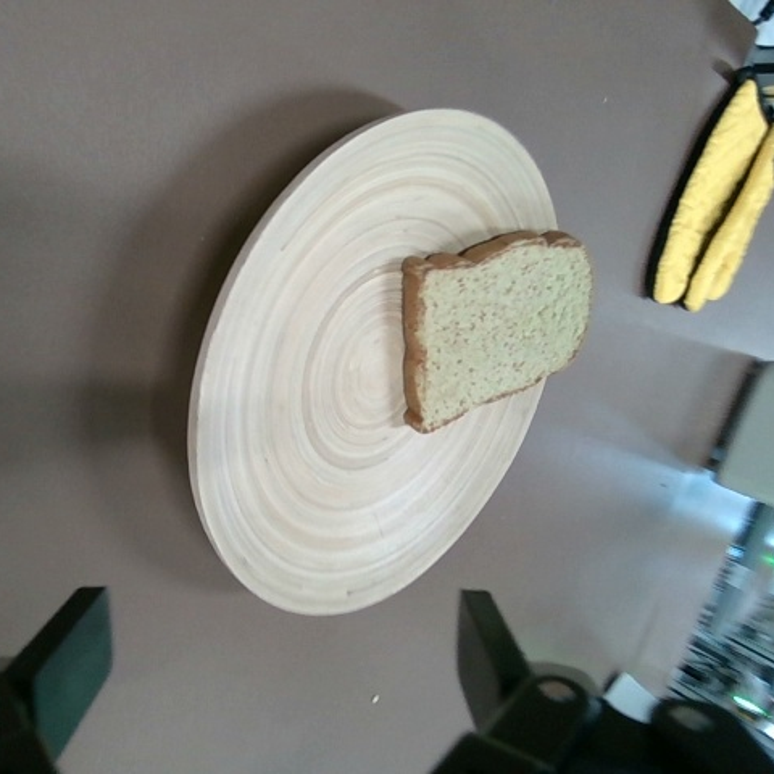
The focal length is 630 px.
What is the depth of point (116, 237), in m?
0.264
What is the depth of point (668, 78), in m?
0.544
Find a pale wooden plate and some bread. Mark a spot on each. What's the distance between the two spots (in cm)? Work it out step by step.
Pale wooden plate: pixel (326, 503), depth ≈ 38.8 cm
Bread: pixel (495, 313), depth ≈ 40.0 cm
Offset in the image plane ≈ 16.2 cm
Depth offset = 40.0 - 38.8 = 1.2 cm
Distance = √(offset in the image plane² + depth offset²) = √(16.2² + 1.2²) = 16.2 cm
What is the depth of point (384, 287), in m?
0.369
